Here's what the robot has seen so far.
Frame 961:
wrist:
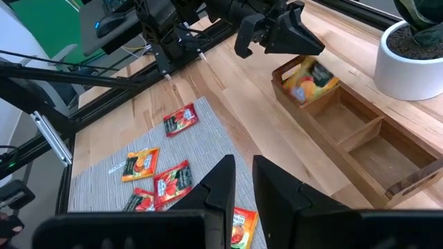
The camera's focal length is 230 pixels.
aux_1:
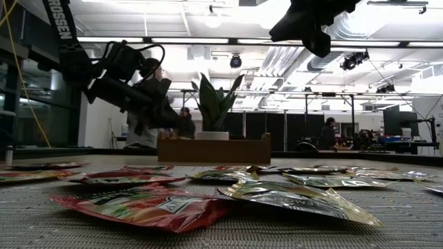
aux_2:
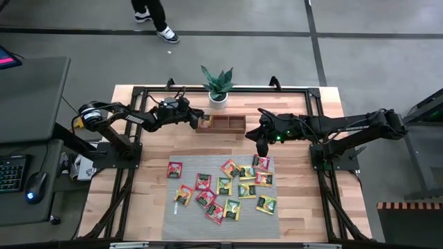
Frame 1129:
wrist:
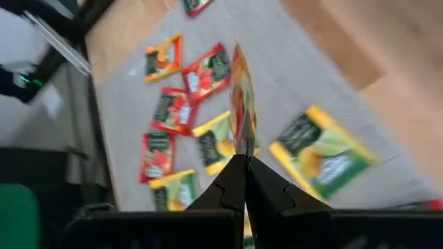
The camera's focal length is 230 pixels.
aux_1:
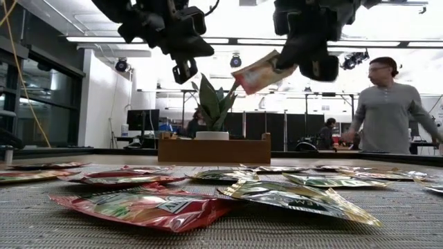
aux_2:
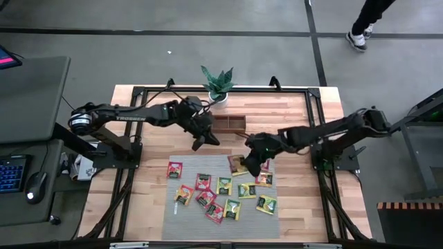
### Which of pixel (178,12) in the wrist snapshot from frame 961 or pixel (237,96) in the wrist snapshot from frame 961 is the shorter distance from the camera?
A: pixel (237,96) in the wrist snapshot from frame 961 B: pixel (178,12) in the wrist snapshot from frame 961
B

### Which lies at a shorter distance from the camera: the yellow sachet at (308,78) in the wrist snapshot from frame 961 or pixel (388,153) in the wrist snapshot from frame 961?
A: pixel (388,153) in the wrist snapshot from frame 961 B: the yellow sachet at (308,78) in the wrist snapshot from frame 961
A

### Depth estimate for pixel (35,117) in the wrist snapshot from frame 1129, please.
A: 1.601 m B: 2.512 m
B

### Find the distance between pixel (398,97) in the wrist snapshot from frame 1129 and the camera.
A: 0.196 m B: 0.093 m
A

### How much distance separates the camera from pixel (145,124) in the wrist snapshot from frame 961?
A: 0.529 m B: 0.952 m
A

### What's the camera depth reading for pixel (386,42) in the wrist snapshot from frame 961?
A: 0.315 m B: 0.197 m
A

